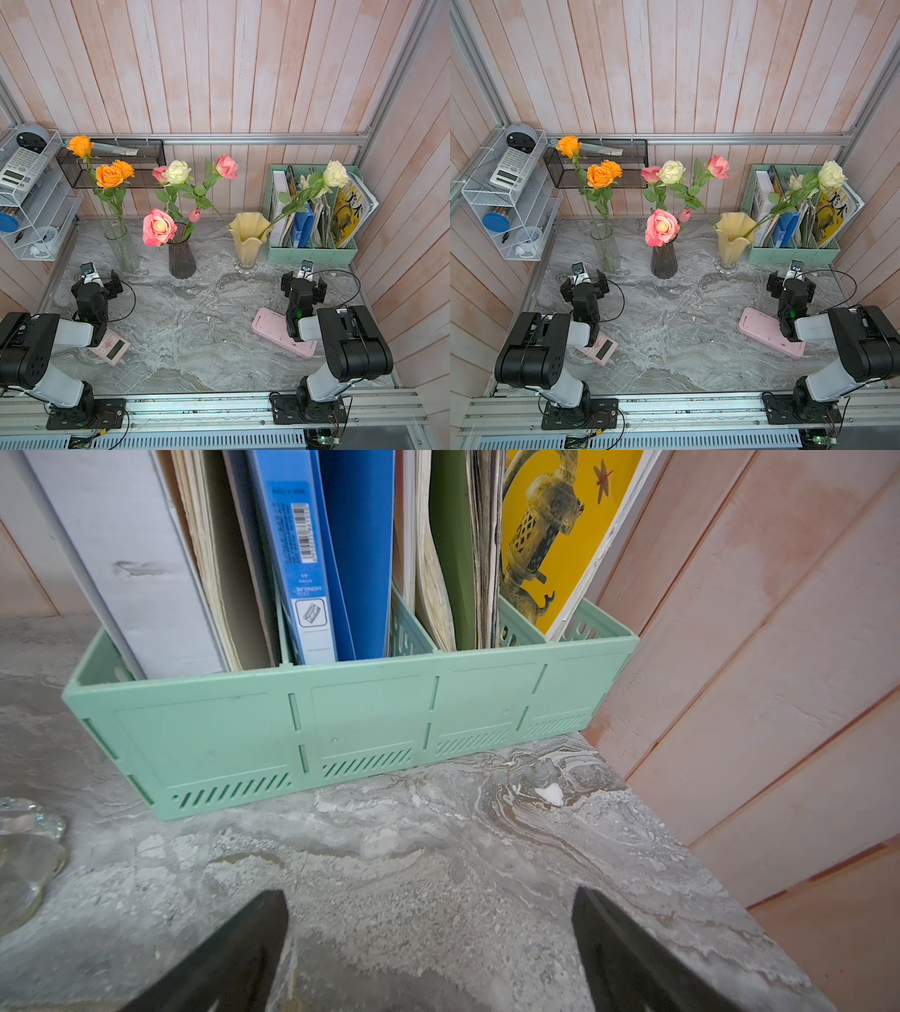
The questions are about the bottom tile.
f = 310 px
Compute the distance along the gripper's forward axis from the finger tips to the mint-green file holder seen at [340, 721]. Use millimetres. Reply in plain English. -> About 101 mm along the axis.
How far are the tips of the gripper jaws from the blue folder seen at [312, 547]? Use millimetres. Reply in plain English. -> About 141 mm from the blue folder seen at [312, 547].
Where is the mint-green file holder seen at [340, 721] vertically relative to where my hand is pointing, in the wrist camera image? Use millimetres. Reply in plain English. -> Offset is 9 mm up.
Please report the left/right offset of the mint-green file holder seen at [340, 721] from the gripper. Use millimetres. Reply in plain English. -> 54 mm left to line up with the mint-green file holder seen at [340, 721].
